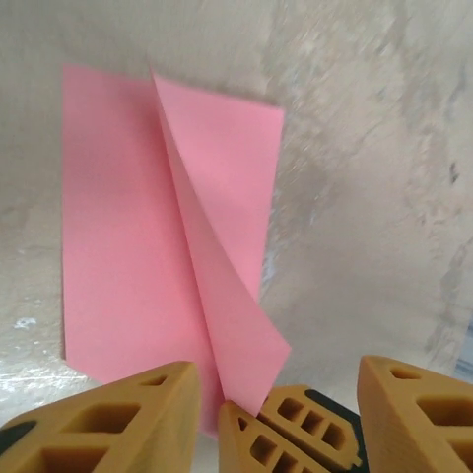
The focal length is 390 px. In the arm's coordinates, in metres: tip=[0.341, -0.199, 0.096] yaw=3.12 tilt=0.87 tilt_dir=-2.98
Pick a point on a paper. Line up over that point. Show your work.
Paper: pixel (119, 247)
Spot straight below the gripper: (112, 281)
Offset right in the image: about 0.004 m
Offset up in the image: about 0.013 m
Image right, in the arm's axes = (cos(yaw), sin(yaw)) = (cos(3.12), sin(3.12)) = (-1.000, 0.022)
Image up, in the arm's axes = (-sin(yaw), cos(yaw)) = (-0.022, -1.000)
Move = offset right * image right + offset up * image up = 0.004 * (-1.000, 0.022) + 0.013 * (-0.022, -1.000) = (-0.004, -0.013) m
New position = tip + move = (0.341, -0.199) + (-0.004, -0.013) = (0.337, -0.212) m
Length of the move = sqrt((-0.004)^2 + (-0.013)^2) = 0.014 m
Already lined up (within 0.02 m)? 0.014 < 0.02, so yes
